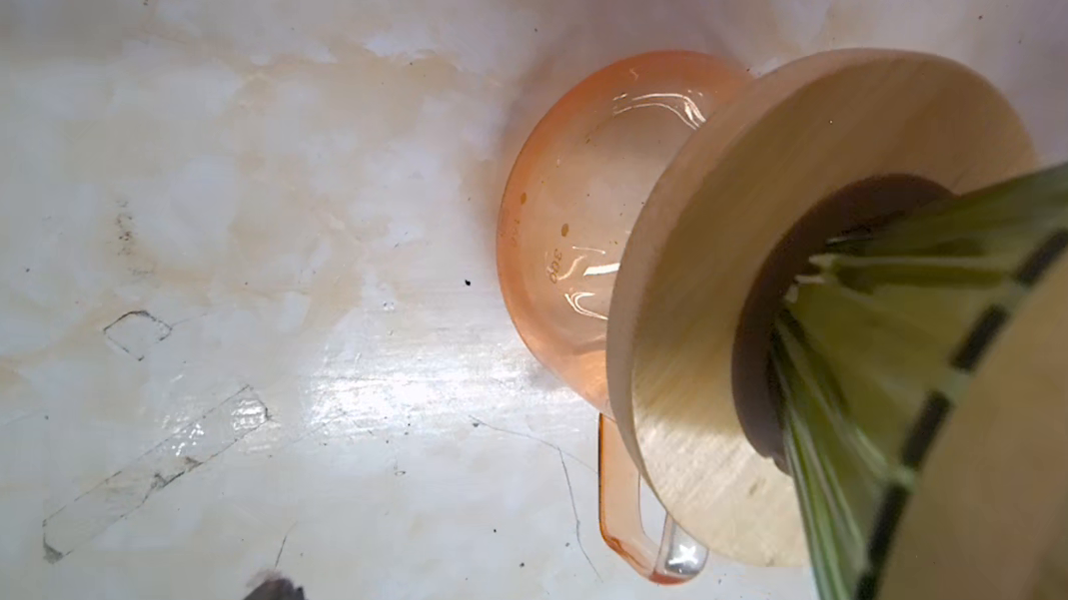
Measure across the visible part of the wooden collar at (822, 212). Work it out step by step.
Actual size ≈ 8.8 cm
Edge pixels: (658, 499), (914, 53)
Size in the image = √((914 - 658)² + (499 - 53)²) = 514 px
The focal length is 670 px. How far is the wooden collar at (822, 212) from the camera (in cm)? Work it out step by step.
Depth = focal length × actual size / size in the image = 670 × 8.8 / 514 = 11.5 cm
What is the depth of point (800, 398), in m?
0.104
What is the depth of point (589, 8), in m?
0.195
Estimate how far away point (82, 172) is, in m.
0.164
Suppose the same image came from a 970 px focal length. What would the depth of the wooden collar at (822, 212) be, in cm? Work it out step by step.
Depth = focal length × actual size / size in the image = 970 × 8.8 / 514 = 16.6 cm
